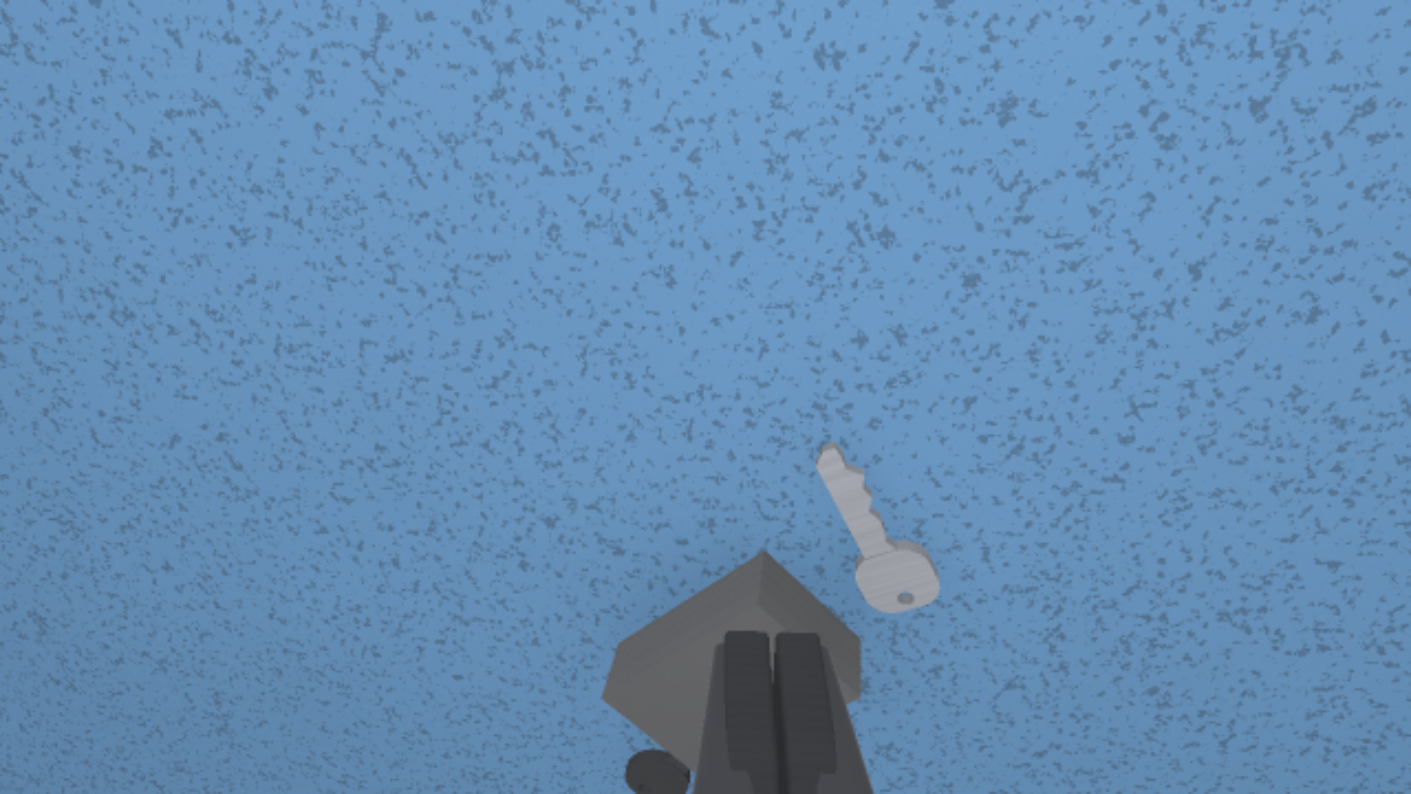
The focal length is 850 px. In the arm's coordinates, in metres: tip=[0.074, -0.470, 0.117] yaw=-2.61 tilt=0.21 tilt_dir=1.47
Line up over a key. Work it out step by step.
Key: pixel (880, 554)
Where the gripper would land: (792, 467)
Offset right in the image ≈ 0.022 m
Offset up in the image ≈ -0.020 m
Image right, in the arm's axes = (cos(yaw), sin(yaw)) = (cos(-2.61), sin(-2.61)) = (-0.862, -0.507)
Image up, in the arm's axes = (-sin(yaw), cos(yaw)) = (0.507, -0.862)
Move = offset right · image right + offset up · image up = 0.022 · (-0.862, -0.507) + (-0.020) · (0.507, -0.862) = (-0.029, 0.006) m
Target = tip + move = (0.074, -0.470) + (-0.029, 0.006) = (0.045, -0.464) m
Distance to move = √((-0.029)² + 0.006²) = 0.030 m
Already lined up (within 0.02 m)? 0.030 ≥ 0.02, so no
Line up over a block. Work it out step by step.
Block: pixel (686, 638)
Where the gripper would land: (792, 467)
Offset right in the image ≈ -0.022 m
Offset up in the image ≈ -0.042 m
Image right, in the arm's axes = (cos(yaw), sin(yaw)) = (cos(-2.61), sin(-2.61)) = (-0.862, -0.507)
Image up, in the arm's axes = (-sin(yaw), cos(yaw)) = (0.507, -0.862)
Move = offset right · image right + offset up · image up = -0.022 · (-0.862, -0.507) + (-0.042) · (0.507, -0.862) = (-0.002, 0.047) m
Target = tip + move = (0.074, -0.470) + (-0.002, 0.047) = (0.072, -0.423) m
Distance to move = √((-0.002)² + 0.047²) = 0.047 m
Already lined up (within 0.02 m)? 0.047 ≥ 0.02, so no
